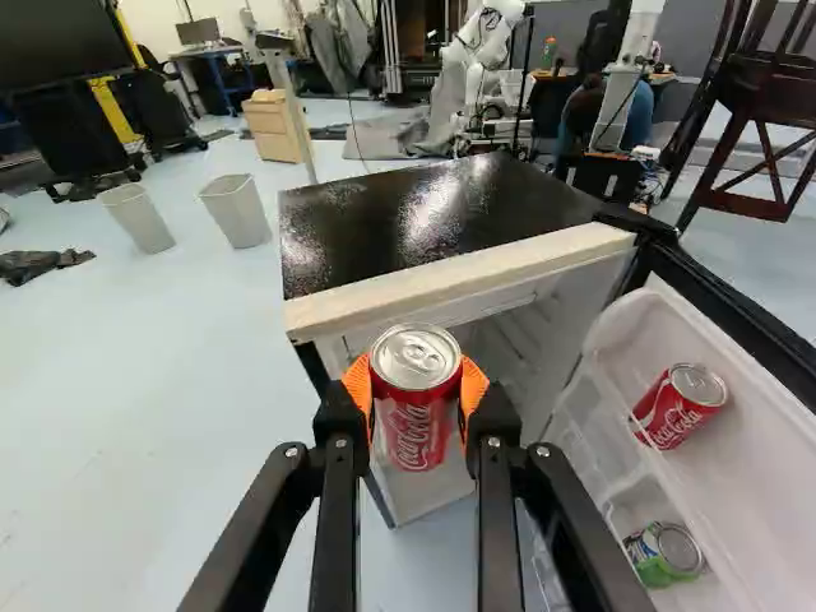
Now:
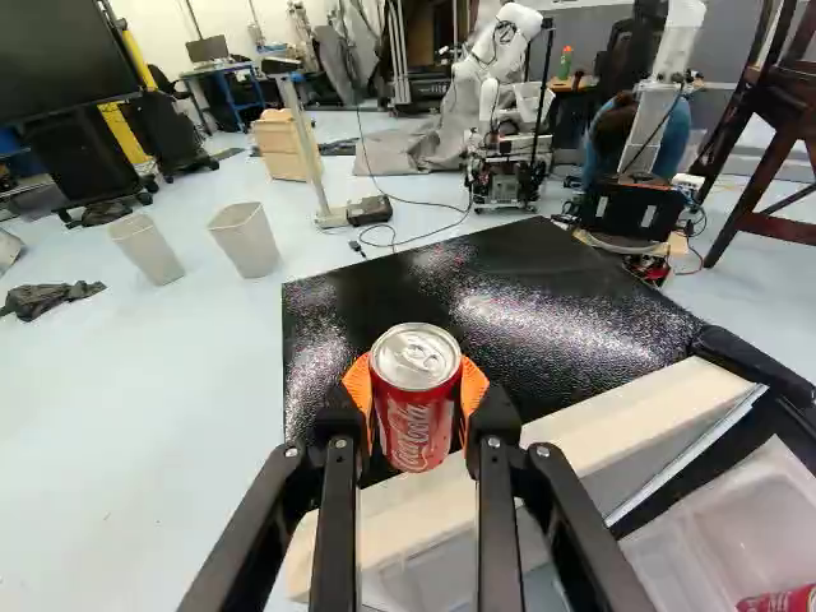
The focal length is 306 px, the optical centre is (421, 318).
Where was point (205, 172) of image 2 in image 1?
[195, 152]
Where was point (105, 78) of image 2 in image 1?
[95, 53]
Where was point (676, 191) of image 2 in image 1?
[635, 161]
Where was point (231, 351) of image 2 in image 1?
[222, 311]
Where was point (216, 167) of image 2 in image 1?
[205, 148]
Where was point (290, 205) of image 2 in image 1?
[280, 185]
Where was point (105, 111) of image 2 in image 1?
[95, 86]
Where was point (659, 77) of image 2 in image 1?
[624, 59]
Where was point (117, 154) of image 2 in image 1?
[106, 131]
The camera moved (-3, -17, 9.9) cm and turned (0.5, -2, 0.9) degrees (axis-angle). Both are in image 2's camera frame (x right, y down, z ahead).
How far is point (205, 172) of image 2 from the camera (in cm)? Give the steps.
Match in image 1: (195, 152)
Lens distortion: small
Without the rotation = (195, 152) rotated by (-0.5, 2, -0.9) degrees = (210, 163)
Parallax in y = 163 - 172 = -9 px, too small to triangulate
Depth by eye ≈ 398.6 cm
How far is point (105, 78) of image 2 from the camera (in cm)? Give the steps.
Match in image 1: (95, 53)
Lens distortion: too large to triangulate
Depth by eye ≈ 235.0 cm
